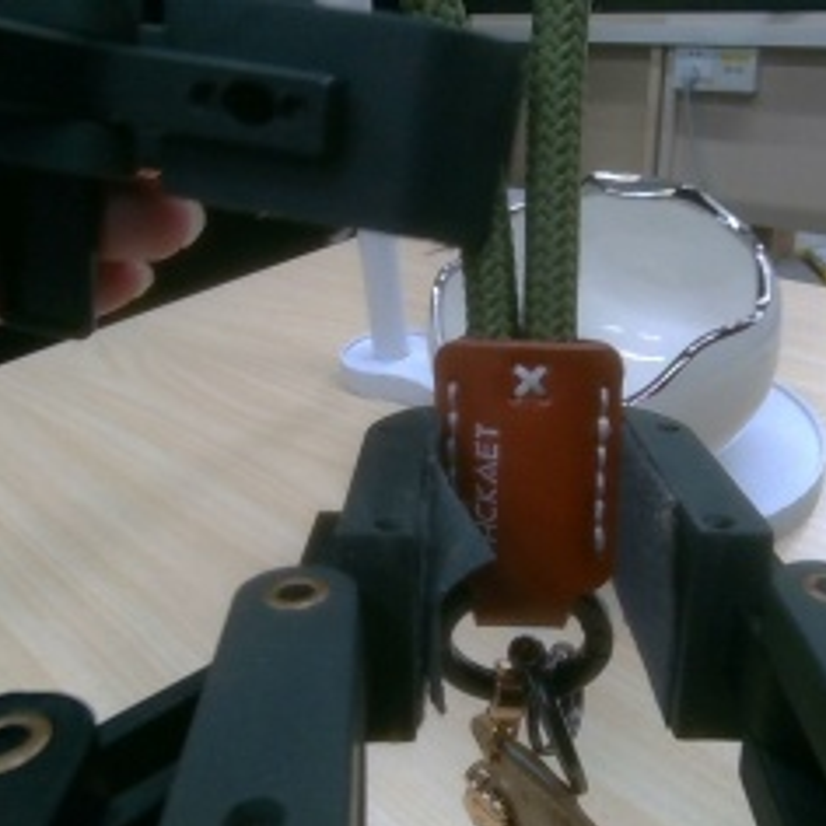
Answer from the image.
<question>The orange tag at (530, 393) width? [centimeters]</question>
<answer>1.9 cm</answer>
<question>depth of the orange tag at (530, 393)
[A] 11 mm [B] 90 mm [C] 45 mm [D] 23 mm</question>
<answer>B</answer>
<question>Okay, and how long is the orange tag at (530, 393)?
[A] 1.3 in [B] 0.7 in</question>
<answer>A</answer>
